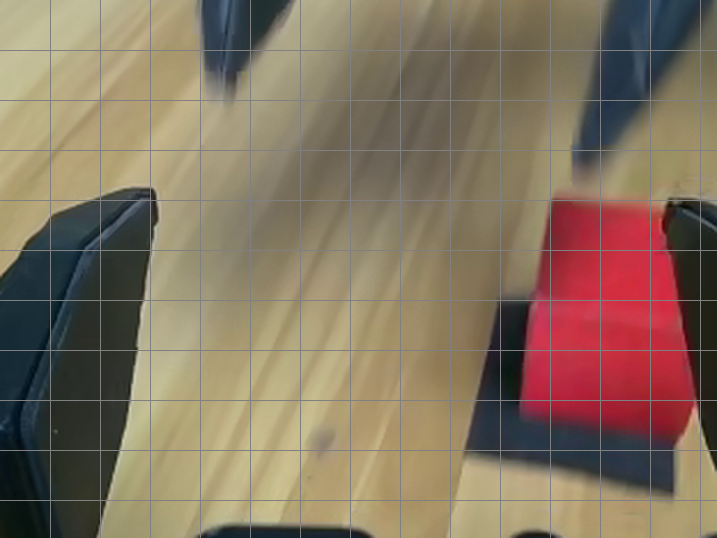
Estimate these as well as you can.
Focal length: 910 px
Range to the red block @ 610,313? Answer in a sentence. It's 0.21 meters away.
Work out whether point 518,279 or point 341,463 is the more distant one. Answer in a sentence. Point 518,279 is further away.
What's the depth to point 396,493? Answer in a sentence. That's 0.22 meters.
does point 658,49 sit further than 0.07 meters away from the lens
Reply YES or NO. YES
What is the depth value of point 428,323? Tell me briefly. Depth: 0.26 meters.
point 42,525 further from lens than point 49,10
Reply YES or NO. NO
